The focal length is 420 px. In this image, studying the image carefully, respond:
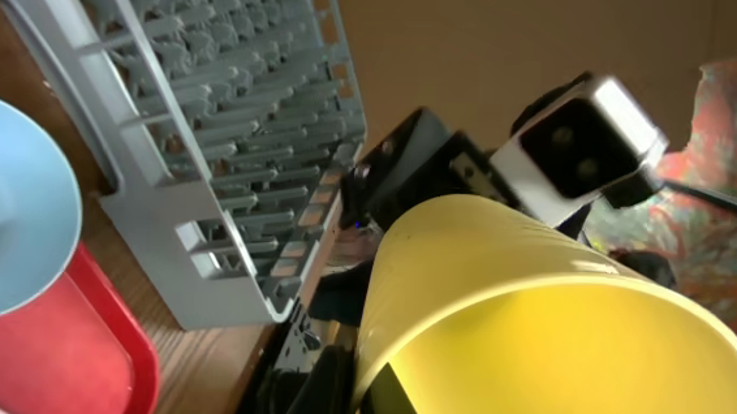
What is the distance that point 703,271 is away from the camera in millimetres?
2765

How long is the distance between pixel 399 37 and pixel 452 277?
0.792 metres

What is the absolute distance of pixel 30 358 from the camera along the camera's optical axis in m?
0.264

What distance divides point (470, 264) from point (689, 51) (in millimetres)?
882

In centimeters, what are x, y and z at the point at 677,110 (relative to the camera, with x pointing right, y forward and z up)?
(56.2, 78.1, 17.6)

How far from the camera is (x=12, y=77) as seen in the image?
27.5 centimetres

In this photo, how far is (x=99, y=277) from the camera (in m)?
0.303

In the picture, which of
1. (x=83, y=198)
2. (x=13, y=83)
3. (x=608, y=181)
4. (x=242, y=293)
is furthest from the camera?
(x=242, y=293)

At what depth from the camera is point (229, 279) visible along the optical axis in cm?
35.6

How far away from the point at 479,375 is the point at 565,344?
1.07 inches

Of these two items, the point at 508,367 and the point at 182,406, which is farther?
the point at 182,406

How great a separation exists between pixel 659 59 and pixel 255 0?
67.9cm

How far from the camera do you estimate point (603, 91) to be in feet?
0.580

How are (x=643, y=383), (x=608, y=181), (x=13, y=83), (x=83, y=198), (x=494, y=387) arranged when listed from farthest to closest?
(x=83, y=198) > (x=13, y=83) > (x=608, y=181) > (x=494, y=387) > (x=643, y=383)

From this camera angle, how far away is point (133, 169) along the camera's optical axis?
1.005ft

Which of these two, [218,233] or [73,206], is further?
[218,233]

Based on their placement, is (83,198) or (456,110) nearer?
(83,198)

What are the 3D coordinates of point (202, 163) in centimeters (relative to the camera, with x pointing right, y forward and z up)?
(-12.0, 30.1, 3.1)

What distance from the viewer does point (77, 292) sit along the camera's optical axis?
300 mm

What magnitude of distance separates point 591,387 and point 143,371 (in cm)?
34.9

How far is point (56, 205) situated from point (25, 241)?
2.8cm

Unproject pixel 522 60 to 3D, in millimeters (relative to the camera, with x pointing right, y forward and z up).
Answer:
(281, 783, 267)

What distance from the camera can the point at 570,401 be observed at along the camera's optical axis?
11.2 cm
